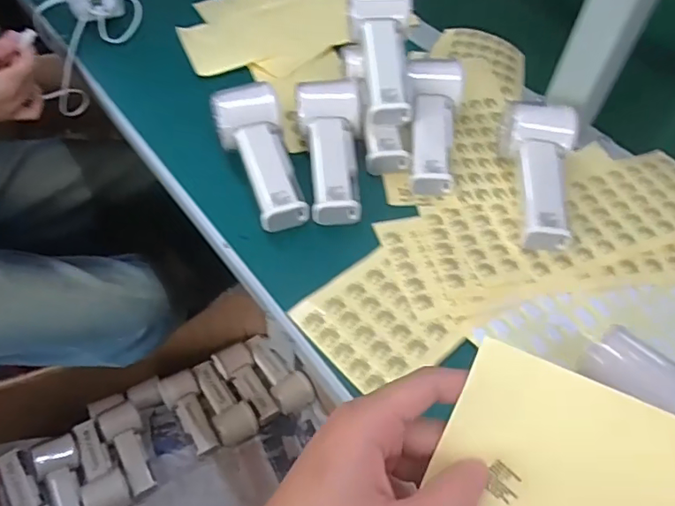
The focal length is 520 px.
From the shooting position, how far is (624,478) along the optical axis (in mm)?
218

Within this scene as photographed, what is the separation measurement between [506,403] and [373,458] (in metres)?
0.068

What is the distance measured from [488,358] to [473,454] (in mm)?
43

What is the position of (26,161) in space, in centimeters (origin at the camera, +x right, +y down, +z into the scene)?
(-46.8, -13.8, 77.8)

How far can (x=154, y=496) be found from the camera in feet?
2.616

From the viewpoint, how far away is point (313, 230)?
0.464 m

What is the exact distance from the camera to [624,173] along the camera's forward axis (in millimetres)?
508

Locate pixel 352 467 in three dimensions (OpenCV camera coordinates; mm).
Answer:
(6, 85, 205)

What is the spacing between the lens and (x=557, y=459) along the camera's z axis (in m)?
0.228

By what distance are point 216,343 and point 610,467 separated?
0.937m

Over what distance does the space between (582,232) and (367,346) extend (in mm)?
225

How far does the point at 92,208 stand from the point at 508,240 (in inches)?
25.68

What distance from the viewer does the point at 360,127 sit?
50.2 cm

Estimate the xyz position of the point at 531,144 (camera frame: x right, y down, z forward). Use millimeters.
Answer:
(178, -100, 479)

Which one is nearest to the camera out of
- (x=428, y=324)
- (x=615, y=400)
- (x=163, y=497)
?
(x=615, y=400)

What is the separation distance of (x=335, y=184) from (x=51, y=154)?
576 mm

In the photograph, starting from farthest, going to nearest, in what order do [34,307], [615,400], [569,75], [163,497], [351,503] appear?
[163,497] → [34,307] → [569,75] → [615,400] → [351,503]

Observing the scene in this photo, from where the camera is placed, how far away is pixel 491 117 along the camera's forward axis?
21.95 inches

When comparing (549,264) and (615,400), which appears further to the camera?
(549,264)

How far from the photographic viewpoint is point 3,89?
550 millimetres

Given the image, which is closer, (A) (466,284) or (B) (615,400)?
(B) (615,400)

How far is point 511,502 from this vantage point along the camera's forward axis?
0.227 metres

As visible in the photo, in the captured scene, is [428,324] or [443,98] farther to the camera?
[443,98]
